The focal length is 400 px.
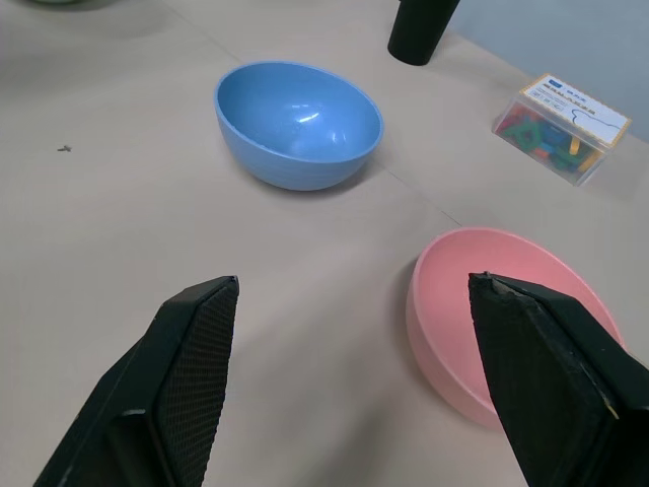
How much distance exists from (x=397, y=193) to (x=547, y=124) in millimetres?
217

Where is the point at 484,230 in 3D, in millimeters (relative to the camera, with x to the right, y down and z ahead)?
(118, -9, 284)

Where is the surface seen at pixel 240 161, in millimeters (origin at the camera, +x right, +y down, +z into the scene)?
(-59, -62, 303)

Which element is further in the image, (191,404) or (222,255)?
(222,255)

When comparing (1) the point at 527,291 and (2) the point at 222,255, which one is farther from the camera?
(2) the point at 222,255

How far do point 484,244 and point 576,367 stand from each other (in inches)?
9.46

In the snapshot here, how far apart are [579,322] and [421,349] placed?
0.533 feet

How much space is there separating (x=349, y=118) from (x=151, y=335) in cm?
32.2

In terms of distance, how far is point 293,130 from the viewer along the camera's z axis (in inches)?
14.17

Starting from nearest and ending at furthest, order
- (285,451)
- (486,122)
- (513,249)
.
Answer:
(285,451) → (513,249) → (486,122)

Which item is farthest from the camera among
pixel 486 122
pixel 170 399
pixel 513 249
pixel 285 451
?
pixel 486 122

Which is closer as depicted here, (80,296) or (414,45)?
(80,296)

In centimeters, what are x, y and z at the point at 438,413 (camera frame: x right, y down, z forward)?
(7.2, 10.2, 23.8)

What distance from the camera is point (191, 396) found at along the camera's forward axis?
0.070 m

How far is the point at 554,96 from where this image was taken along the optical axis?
456 millimetres

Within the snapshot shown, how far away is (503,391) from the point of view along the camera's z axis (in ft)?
0.272

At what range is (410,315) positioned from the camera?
0.795 feet

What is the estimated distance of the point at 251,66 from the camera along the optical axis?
32.9 cm

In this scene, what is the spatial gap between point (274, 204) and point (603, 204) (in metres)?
0.376

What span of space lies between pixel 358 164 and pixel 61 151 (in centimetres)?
22.7

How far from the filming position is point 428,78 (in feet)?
1.714

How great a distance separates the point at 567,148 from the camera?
437 millimetres

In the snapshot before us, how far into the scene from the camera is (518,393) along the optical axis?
7.6 cm
